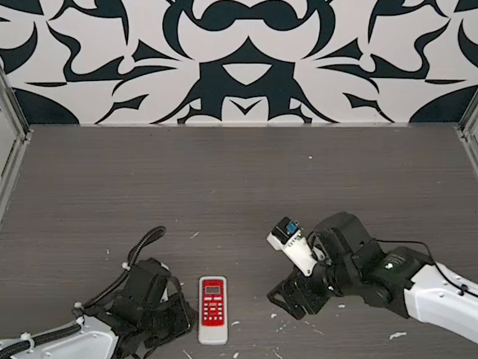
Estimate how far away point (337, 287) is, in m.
0.700
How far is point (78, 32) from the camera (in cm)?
105.4
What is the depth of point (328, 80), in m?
1.165
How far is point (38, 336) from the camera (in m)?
0.530
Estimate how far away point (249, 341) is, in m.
0.879
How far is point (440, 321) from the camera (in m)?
0.563
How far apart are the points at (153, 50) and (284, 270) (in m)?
0.620
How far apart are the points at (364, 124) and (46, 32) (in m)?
0.816
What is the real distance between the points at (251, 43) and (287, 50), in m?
0.089
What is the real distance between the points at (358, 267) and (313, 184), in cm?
49.3
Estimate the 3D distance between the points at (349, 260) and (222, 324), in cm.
34.3
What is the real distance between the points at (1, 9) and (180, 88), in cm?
42.9
